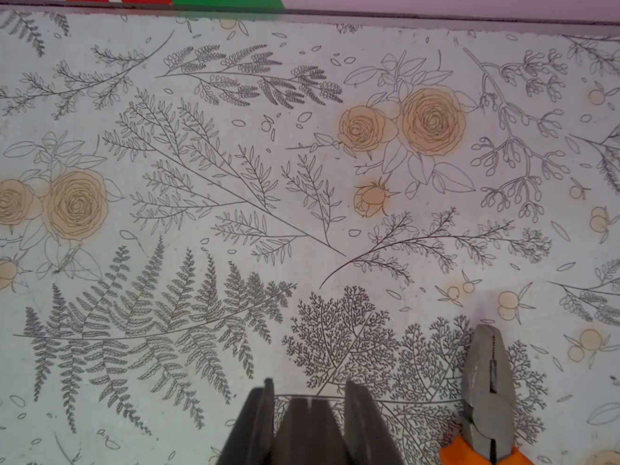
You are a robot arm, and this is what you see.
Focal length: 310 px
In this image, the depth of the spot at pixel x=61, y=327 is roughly 0.179 m.
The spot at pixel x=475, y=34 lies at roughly 0.190 m from the camera.
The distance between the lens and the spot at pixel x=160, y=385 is 0.178 m.
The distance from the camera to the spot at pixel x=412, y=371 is 0.179 m.
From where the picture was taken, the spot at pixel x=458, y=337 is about 0.180 m away.
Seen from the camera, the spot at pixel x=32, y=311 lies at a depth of 0.180 m.
